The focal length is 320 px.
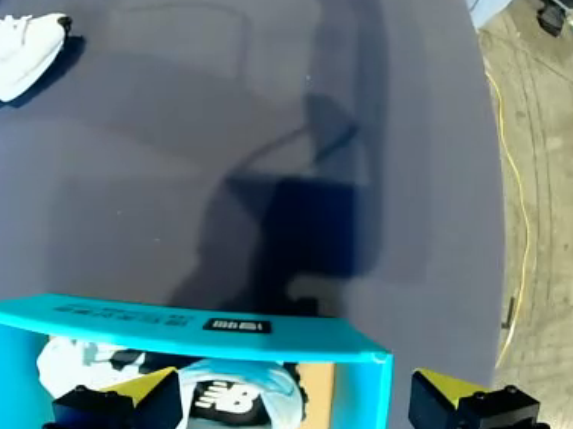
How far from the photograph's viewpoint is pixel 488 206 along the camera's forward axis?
0.375 meters

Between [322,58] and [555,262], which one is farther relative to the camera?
[555,262]

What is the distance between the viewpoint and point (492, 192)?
0.379 m

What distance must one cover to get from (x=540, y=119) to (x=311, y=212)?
5.828 feet

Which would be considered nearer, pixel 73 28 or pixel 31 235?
pixel 31 235

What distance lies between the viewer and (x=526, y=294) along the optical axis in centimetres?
117.4

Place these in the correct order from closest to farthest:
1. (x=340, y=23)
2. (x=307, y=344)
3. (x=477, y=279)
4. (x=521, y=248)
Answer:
(x=307, y=344) < (x=477, y=279) < (x=340, y=23) < (x=521, y=248)

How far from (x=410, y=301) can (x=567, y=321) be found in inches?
65.75

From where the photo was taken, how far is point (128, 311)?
279mm

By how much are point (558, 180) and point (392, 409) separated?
5.631 feet

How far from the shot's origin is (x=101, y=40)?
1.223ft

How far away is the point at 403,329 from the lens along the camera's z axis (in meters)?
0.341

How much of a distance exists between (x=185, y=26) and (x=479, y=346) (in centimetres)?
59.1

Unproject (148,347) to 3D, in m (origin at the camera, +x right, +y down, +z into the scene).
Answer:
(-0.094, 0.087, 0.189)

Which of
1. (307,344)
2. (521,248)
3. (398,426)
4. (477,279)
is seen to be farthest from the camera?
(521,248)

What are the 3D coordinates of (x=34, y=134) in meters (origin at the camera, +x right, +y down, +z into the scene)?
(-0.356, -0.126, 0.345)

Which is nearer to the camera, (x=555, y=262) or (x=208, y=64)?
(x=208, y=64)

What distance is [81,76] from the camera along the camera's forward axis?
0.362 metres

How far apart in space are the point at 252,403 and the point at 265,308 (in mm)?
104

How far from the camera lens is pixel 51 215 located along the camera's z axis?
33.0 cm

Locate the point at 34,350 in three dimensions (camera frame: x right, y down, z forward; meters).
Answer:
(-0.302, 0.148, 0.268)

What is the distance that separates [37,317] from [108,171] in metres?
0.200

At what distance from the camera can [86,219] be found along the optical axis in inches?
13.12
